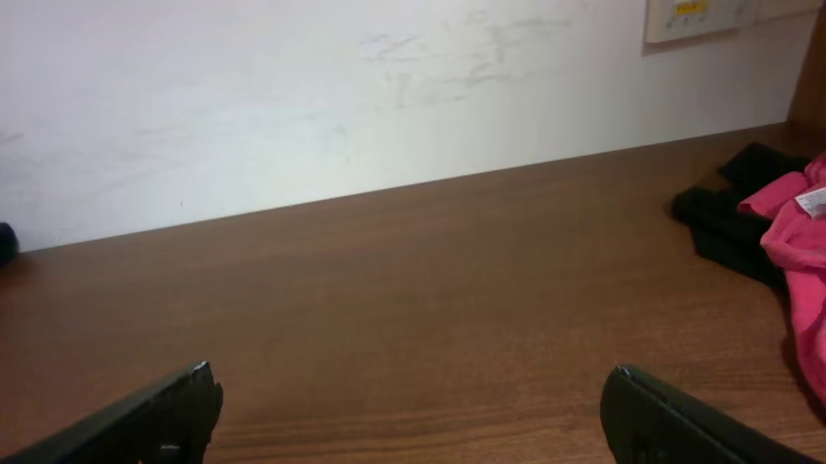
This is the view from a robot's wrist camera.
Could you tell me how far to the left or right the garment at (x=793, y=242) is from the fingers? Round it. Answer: Right by 0.31 metres.
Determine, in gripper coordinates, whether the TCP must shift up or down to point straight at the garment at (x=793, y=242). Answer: Down.
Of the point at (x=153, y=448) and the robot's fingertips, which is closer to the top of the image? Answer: The robot's fingertips.
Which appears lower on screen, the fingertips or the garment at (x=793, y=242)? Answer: The fingertips.
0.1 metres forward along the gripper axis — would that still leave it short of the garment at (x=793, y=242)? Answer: Yes.
